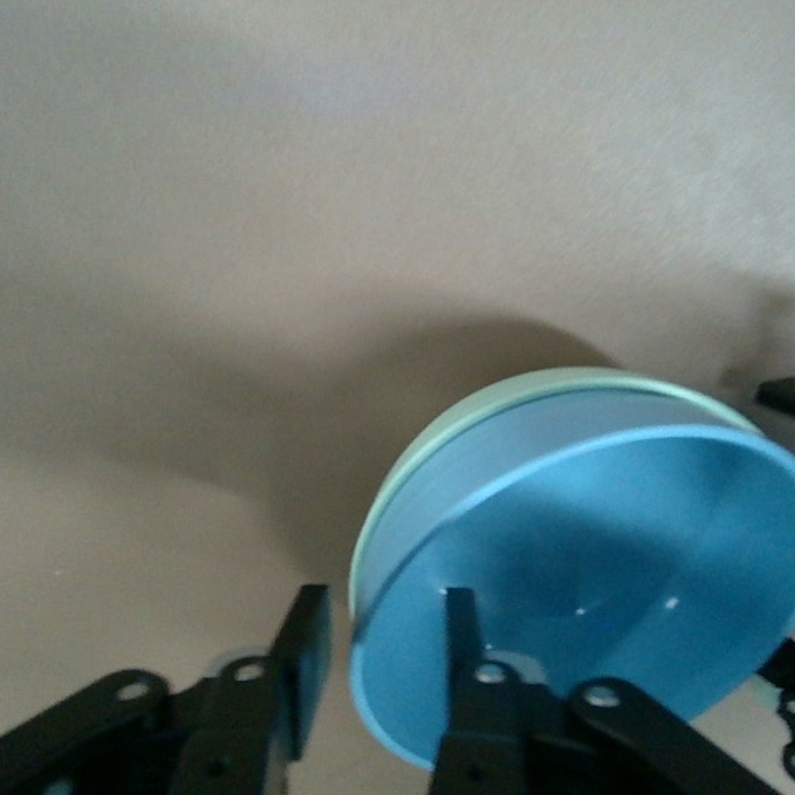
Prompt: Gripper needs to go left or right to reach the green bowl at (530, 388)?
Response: Right

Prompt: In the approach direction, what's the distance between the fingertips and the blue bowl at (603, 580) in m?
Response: 0.072 metres

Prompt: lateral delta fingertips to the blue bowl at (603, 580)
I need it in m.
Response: Right: 0.076 metres

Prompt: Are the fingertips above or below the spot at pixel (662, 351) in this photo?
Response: Below

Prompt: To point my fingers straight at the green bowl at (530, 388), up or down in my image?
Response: Up

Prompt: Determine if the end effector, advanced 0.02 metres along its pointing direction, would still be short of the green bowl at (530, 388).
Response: No

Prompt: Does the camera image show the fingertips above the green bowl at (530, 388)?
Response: No

